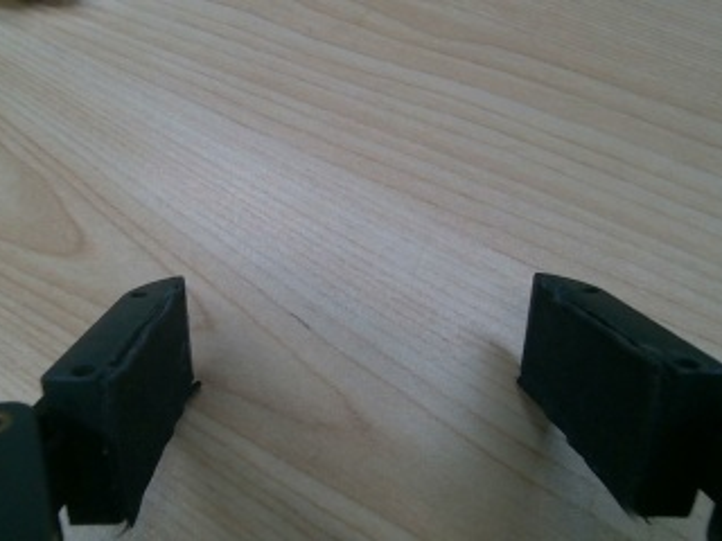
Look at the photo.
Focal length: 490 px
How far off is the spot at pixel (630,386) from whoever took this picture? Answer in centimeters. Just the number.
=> 6.7
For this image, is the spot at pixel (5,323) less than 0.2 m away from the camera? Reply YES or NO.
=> YES
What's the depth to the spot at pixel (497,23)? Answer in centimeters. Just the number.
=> 17.1
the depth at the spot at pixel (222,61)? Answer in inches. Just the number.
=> 6.0
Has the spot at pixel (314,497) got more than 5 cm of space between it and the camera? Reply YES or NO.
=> YES
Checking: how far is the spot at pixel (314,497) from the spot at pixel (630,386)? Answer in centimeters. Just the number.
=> 5.8
